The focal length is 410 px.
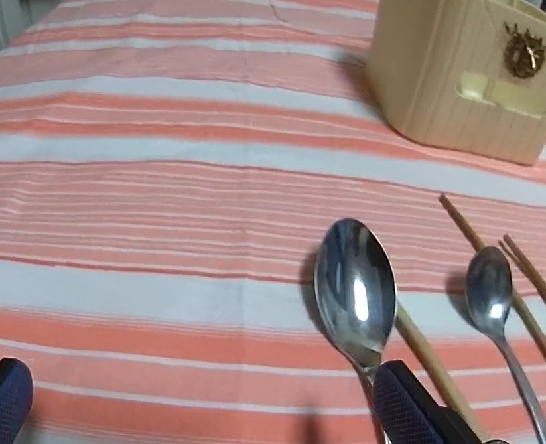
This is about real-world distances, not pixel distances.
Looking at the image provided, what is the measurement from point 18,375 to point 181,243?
0.386 ft

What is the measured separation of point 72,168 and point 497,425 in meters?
0.273

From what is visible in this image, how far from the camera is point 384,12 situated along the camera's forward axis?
0.313 meters

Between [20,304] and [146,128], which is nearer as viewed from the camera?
[20,304]

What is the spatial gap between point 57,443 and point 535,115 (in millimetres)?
381

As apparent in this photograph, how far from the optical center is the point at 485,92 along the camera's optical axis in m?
0.269

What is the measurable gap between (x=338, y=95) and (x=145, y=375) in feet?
0.895

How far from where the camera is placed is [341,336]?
0.169 meters

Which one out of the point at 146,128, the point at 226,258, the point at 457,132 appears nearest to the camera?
the point at 226,258

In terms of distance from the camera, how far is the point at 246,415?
145 millimetres

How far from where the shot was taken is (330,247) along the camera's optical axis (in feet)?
0.605

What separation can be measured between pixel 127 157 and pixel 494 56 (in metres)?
0.265

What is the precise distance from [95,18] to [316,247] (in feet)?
1.385

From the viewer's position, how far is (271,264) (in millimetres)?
200

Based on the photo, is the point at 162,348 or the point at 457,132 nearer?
the point at 162,348

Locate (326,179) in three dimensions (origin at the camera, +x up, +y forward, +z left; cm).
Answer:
(2.6, 25.2, -3.3)

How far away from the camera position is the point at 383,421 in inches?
4.07

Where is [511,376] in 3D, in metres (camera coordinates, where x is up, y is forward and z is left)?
(-0.074, 0.172, -0.124)

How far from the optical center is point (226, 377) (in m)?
0.155

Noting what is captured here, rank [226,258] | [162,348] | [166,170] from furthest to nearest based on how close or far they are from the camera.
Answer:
1. [166,170]
2. [226,258]
3. [162,348]

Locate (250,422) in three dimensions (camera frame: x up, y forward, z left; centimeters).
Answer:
(-7.6, 14.3, 0.6)

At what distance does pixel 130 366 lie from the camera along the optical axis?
15.1 cm

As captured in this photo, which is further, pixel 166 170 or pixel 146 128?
pixel 146 128
